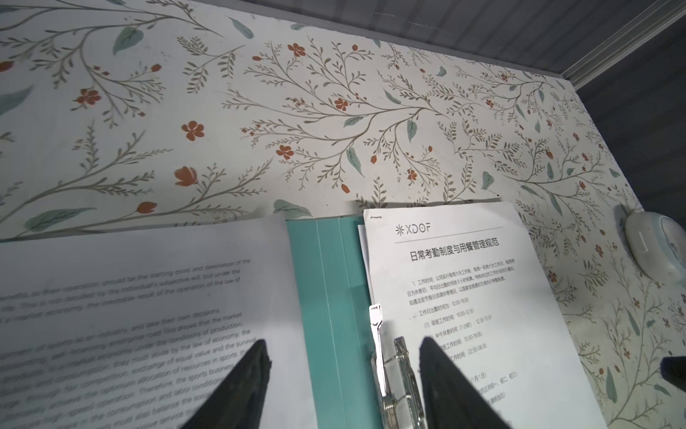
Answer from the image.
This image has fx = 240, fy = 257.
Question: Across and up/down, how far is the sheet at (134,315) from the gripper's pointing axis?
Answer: left by 126 millimetres; down by 29 millimetres

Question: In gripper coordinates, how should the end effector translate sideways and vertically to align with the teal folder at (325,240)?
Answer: left by 13 millimetres; down by 23 millimetres

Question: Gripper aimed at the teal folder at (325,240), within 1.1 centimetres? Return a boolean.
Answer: false

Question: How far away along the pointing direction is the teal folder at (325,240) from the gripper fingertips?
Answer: ~114 millimetres

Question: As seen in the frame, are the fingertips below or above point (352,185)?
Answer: below

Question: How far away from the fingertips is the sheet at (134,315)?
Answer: ~138 millimetres

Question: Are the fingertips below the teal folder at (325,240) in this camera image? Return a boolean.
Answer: true

